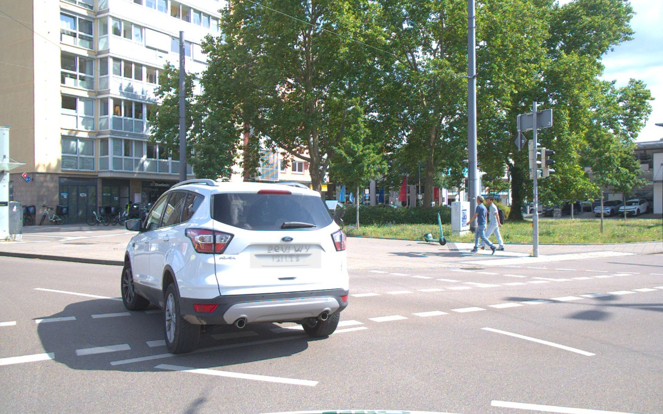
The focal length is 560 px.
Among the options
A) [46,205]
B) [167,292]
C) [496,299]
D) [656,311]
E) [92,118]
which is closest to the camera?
[167,292]

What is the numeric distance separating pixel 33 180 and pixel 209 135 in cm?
1250

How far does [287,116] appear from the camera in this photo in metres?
34.2

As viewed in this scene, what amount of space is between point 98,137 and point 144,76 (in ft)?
18.5

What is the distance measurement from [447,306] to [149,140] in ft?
100

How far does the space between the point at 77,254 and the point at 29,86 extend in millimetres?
25311

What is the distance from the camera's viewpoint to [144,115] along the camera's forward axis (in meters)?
41.6

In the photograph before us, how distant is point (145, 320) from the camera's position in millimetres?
7127

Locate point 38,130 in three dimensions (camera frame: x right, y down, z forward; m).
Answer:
(-19.25, -4.47, 35.92)

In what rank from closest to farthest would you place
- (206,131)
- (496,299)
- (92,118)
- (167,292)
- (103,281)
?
(167,292) < (496,299) < (103,281) < (206,131) < (92,118)

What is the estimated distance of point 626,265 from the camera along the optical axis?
14117mm

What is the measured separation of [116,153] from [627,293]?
3689cm

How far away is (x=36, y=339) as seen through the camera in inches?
240

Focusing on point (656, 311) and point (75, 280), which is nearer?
point (656, 311)

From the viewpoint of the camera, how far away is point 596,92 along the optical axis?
126ft

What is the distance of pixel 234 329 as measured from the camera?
4.78 metres

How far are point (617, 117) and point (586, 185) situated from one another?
537 centimetres

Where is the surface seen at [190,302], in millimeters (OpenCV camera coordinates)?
(-1257, 812, 4782)

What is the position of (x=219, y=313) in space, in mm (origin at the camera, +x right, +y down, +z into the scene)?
(-1019, 907, 4838)

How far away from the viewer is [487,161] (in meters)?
47.9

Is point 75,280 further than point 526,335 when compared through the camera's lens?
Yes

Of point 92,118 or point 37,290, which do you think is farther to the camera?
point 92,118

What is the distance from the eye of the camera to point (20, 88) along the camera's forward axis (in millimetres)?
36622
